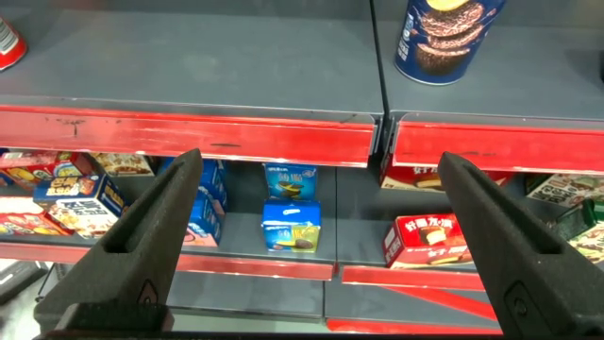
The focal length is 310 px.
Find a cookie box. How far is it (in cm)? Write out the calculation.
Location: (290, 217)
Endpoints: (261, 225), (320, 227)
Apparent span = √((320 − 261)² + (227 − 225)²) = 59 px
Actual span ≈ 9.7 cm
Depth = focal length × actual span ÷ apparent span = 310 × 9.7 ÷ 59 = 51.0 cm
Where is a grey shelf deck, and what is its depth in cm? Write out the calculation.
Location: (267, 58)
Endpoints: (21, 61), (376, 61)
Apparent span = 376 − 21 = 355 px
Actual span ≈ 34.8 cm
Depth = focal length × actual span ÷ apparent span = 310 × 34.8 ÷ 355 = 30.4 cm
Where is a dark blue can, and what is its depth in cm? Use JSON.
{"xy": [447, 24], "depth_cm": 26.1}
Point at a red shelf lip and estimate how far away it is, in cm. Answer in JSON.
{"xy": [523, 149], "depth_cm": 28.1}
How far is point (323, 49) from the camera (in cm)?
32.2
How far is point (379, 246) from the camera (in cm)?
60.6
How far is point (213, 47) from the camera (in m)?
0.316
